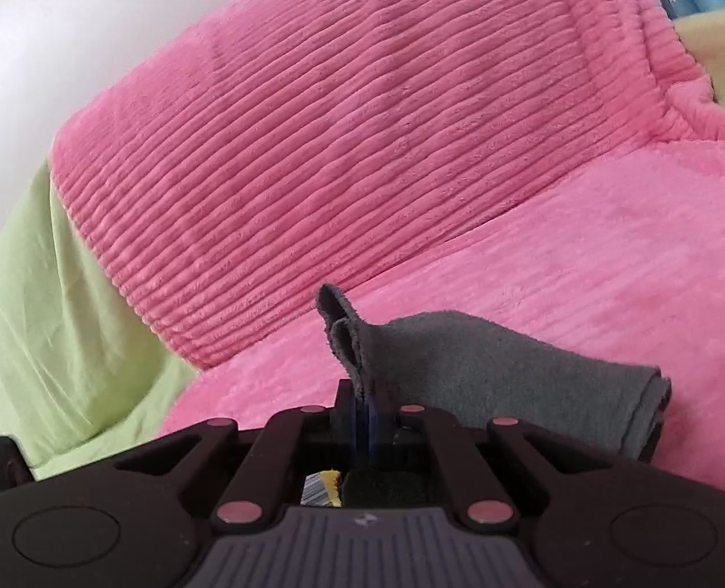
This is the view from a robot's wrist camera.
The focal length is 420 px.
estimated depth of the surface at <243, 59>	404 mm
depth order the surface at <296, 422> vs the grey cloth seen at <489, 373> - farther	The grey cloth seen at <489, 373>
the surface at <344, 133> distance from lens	427 mm
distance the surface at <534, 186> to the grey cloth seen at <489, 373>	373 mm
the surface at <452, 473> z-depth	67 mm
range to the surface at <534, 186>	443 mm
